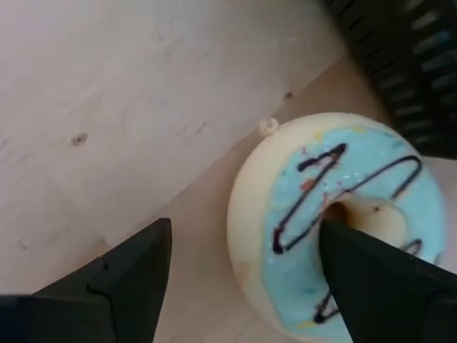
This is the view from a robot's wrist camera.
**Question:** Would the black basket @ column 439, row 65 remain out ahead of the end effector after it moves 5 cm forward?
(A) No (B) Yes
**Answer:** (A)

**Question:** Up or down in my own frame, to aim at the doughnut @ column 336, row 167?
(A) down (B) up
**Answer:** (B)

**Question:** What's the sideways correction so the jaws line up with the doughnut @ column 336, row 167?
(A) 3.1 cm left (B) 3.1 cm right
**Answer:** (B)

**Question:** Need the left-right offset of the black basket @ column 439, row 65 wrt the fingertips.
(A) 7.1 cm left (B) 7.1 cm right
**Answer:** (B)

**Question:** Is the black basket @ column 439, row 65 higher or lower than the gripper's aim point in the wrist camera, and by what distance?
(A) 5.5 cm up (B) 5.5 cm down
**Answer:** (A)

